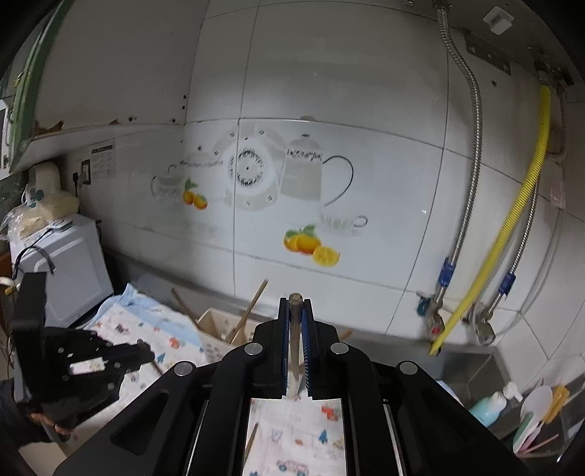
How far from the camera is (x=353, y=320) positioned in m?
0.415

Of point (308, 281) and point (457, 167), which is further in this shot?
point (308, 281)

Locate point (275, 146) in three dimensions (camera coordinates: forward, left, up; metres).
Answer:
(0.329, 0.025, 0.161)

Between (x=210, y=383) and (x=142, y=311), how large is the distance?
604mm

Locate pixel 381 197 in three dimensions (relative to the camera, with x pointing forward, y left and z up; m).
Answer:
(0.316, -0.135, 0.079)

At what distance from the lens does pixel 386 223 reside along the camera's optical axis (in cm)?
32.9

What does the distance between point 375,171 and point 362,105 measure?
102 mm

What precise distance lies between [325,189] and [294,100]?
0.150 metres

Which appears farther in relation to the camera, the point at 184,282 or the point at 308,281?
the point at 184,282

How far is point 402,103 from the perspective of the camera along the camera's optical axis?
9.83 inches

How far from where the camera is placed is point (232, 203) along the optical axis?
0.389 metres

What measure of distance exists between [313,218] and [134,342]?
0.504 m

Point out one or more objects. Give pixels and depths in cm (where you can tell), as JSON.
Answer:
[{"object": "holder", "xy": [219, 325], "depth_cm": 39.5}, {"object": "white appliance", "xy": [65, 271]}]

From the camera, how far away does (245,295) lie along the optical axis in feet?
1.527

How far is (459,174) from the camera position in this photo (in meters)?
0.261

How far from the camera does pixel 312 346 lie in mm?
82

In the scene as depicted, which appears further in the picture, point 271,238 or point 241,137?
point 271,238

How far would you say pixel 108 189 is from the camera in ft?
1.572
